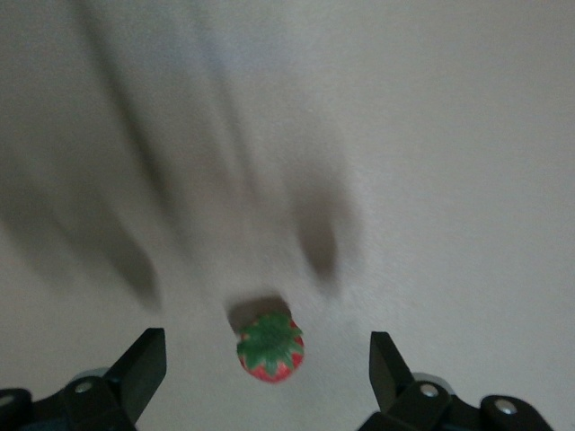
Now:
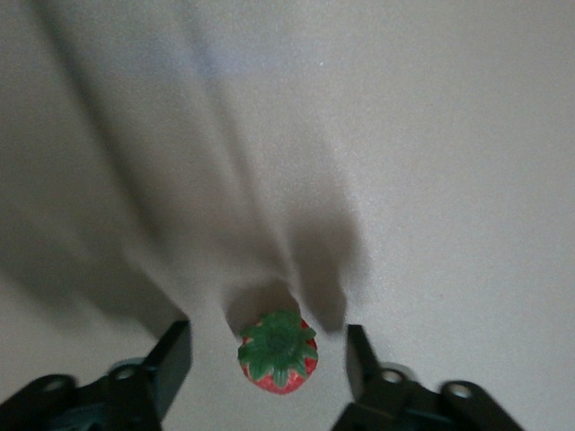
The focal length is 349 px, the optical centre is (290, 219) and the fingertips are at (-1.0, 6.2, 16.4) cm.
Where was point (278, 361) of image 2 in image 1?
[269, 355]
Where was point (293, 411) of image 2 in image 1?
[284, 400]
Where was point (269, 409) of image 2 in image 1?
[263, 398]
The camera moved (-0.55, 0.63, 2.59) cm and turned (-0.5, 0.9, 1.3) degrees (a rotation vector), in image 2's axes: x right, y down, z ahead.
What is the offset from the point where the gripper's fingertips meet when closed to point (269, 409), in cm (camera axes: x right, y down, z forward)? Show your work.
In image 1: (263, 398)
Lens distortion: small, but there's too little parallax to triangulate reliably
Estimated depth: about 16.7 cm
Right of the camera = (x - centre x) * depth / focal length = (269 - 290) * 16.7 / 349 = -1.0 cm
Down from the camera = (y - centre y) * depth / focal length = (409 - 219) * 16.7 / 349 = 9.1 cm
From the fingertips = (right, down, depth) - fingertips = (-1.0, 9.1, 16.7) - (-1.0, 6.2, 16.4) = (0.0, 2.9, 0.3) cm
Would closing now pinch that exact spot? no
